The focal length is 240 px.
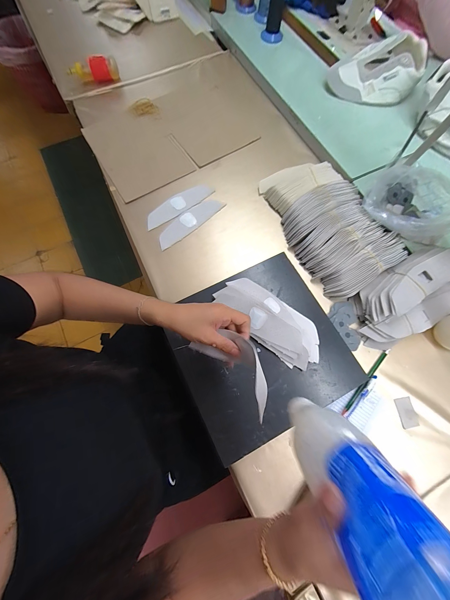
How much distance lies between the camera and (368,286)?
0.48 m

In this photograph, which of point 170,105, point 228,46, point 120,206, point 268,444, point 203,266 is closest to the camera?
point 268,444

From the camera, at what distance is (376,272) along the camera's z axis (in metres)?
0.47

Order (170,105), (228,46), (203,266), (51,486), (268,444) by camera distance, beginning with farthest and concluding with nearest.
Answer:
(228,46) → (170,105) → (203,266) → (268,444) → (51,486)

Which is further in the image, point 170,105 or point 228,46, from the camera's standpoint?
point 228,46

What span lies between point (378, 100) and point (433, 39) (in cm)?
28.6

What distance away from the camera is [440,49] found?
0.70 m

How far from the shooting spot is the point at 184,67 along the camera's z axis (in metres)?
0.74

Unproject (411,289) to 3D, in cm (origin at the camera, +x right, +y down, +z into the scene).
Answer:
(35.0, -1.9, 44.1)

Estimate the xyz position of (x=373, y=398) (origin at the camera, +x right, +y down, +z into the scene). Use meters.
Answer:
(0.281, 0.185, 0.444)

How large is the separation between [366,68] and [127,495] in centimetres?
103.5

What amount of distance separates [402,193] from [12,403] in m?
0.72

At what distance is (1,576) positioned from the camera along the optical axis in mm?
138

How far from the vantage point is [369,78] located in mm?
642

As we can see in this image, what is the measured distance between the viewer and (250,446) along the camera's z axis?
0.40m

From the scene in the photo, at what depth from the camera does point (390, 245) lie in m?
0.50

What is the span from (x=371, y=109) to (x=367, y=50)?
158 millimetres

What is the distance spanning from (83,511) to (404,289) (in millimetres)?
548

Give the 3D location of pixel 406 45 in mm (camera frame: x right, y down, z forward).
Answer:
(482, -676, 626)

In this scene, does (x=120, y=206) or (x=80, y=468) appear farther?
(x=120, y=206)

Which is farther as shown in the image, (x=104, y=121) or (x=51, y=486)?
(x=104, y=121)

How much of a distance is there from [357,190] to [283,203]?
168mm

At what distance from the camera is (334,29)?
2.402 ft
